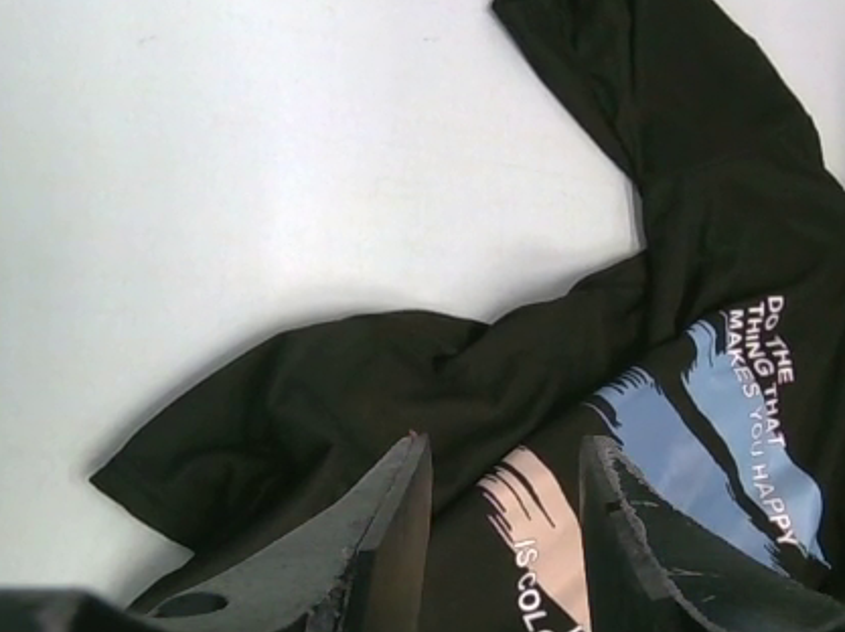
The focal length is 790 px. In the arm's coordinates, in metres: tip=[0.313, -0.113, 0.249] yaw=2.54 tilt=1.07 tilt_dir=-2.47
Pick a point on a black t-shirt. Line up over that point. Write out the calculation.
Black t-shirt: at (740, 353)
Going straight down, the gripper lands at: (266, 454)
Gap right in the picture: about 0.282 m
Gap up in the picture: about 0.061 m
Picture right, in the arm's axes = (cos(yaw), sin(yaw)) = (cos(2.54), sin(2.54)) = (-0.824, 0.566)
Picture up, in the arm's axes = (-sin(yaw), cos(yaw)) = (-0.566, -0.824)
Move = gap right * picture right + gap up * picture up = 0.282 * (-0.824, 0.566) + 0.061 * (-0.566, -0.824) = (-0.267, 0.109) m
Goal = tip + move = (0.313, -0.113) + (-0.267, 0.109) = (0.046, -0.004) m
Distance to move = sqrt((-0.267)^2 + 0.109^2) = 0.288 m
Lined up before moving (within 0.02 m)? 0.288 >= 0.02, so no
